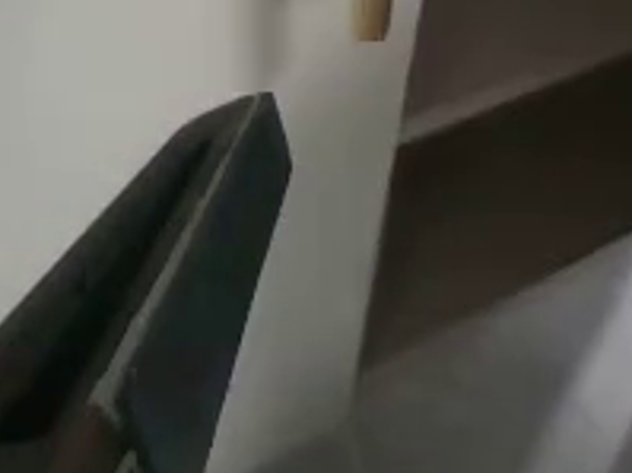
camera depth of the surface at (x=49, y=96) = 31.8 cm.
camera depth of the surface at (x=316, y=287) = 54.9 cm.
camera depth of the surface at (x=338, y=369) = 67.8 cm.
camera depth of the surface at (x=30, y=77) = 30.9 cm.
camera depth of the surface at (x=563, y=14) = 48.6 cm.
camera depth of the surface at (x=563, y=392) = 80.0 cm.
